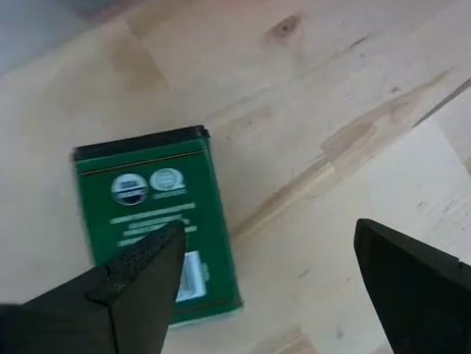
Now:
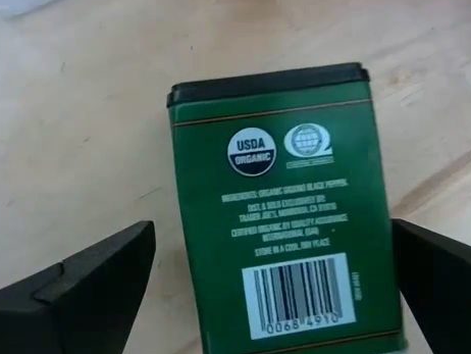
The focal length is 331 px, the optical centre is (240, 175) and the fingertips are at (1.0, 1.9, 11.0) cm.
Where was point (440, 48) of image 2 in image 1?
[282, 97]
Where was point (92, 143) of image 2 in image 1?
[22, 186]
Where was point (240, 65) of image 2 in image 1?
[135, 121]
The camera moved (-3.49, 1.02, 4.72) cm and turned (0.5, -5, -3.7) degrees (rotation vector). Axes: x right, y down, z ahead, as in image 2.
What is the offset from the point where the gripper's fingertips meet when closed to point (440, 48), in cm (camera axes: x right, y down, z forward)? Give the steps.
Same point in image 1: (282, 97)
Lens distortion: small
Without the rotation = (282, 97) rotated by (-0.5, 5, 3.7) degrees = (317, 103)
Disparity in x = 317 − 440 = -123 px
Pixels from centre = 317 − 240 = 77 px
Depth = (focal length × move right − pixels from centre × move ahead) / disparity = (331 × (-3.49) − 77 × 4.72) / (-123) = (-1155.19 − 363.44) / (-123) = -1518.63 / (-123) = 12.3 cm
Right of the camera = (x − centre x) × depth / focal length = (440 − 240) × 12.3 / 331 = 7.4 cm
Down from the camera = (y − centre y) × depth / focal length = (48 − 175) × 12.3 / 331 = -4.7 cm
Offset = (right, down, depth) − fingertips = (7.4, -4.7, 12.3) − (1.0, 1.9, 11.0) = (6.4, -6.6, 1.3) cm
Would closing now pinch that exact spot? no
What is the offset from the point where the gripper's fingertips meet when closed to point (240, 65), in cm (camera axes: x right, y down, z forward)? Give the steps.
Same point in image 1: (135, 121)
Lens distortion: small
Without the rotation = (135, 121) rotated by (-0.5, 5, 3.7) degrees = (170, 120)
Disparity in x = 170 − 240 = -70 px
Pixels from centre = 170 − 240 = -70 px
Depth = (focal length × move right − pixels from centre × move ahead) / disparity = (331 × (-3.49) − (-70) × 4.72) / (-70) = (-1155.19 − (-330.4)) / (-70) = -824.79 / (-70) = 11.8 cm
Right of the camera = (x − centre x) × depth / focal length = (240 − 240) × 11.8 / 331 = 0.0 cm
Down from the camera = (y − centre y) × depth / focal length = (65 − 175) × 11.8 / 331 = -3.9 cm
Offset = (right, down, depth) − fingertips = (0.0, -3.9, 11.8) − (1.0, 1.9, 11.0) = (-1.0, -5.8, 0.8) cm
Would closing now pinch that exact spot? no
